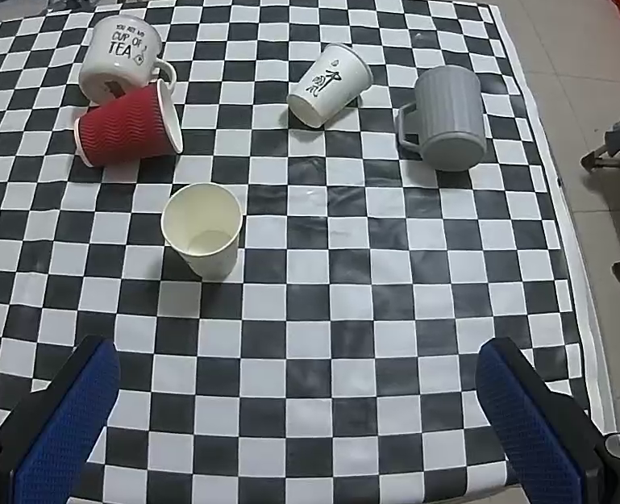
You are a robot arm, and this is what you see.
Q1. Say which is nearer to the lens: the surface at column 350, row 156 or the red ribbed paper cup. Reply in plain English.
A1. Between the surface at column 350, row 156 and the red ribbed paper cup, the one that comes first in depth is the red ribbed paper cup.

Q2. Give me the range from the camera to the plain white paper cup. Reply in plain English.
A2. The plain white paper cup appears at a camera distance of 48.5cm.

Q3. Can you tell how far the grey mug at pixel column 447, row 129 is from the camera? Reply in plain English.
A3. The distance from the camera to the grey mug at pixel column 447, row 129 comes out to 54.0cm.

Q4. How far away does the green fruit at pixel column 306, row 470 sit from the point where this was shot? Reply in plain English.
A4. I can't answer that: there isn't a green fruit in the photo.

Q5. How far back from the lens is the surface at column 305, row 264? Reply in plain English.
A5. The image puts the surface at column 305, row 264 at a depth of 54.5cm.

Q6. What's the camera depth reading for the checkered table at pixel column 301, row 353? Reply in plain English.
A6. Looking through the camera, the checkered table at pixel column 301, row 353 is about 50.6cm away.

